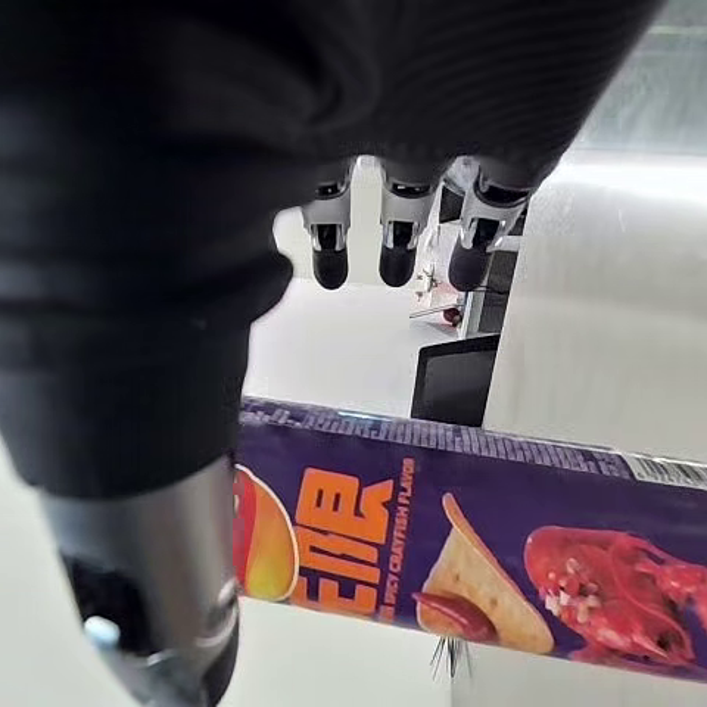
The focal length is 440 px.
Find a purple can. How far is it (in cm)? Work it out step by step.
Pixel: (657, 566)
Edges: (511, 648), (540, 441)
Apparent size = sqrt((540 - 511)**2 + (648 - 441)**2) = 209 px
True size ~ 5.7 cm
Depth = focal length * true size / apparent size = 440 * 5.7 / 209 = 12.0 cm
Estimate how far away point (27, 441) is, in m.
0.056
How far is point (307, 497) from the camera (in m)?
0.122
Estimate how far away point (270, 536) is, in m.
0.123
